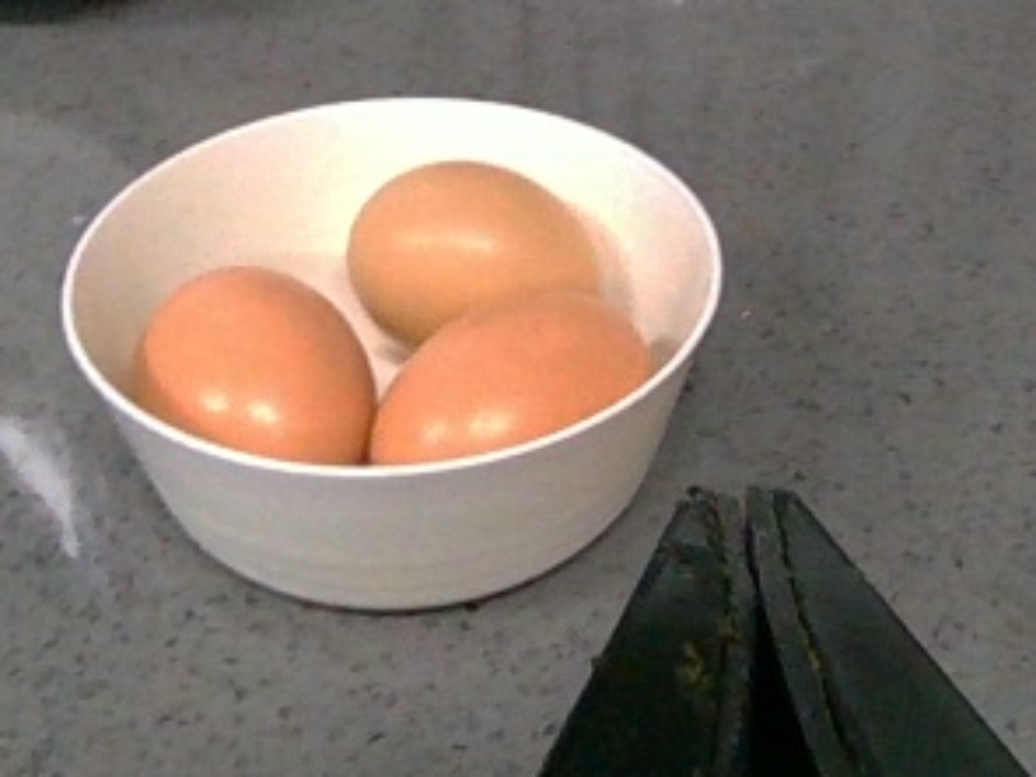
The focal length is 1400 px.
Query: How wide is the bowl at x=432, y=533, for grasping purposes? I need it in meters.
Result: 0.108 m
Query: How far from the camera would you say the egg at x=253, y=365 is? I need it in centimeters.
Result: 23.6 cm
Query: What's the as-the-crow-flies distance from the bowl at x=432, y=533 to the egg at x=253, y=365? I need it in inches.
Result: 1.7 in
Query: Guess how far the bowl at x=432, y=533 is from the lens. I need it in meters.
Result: 0.221 m
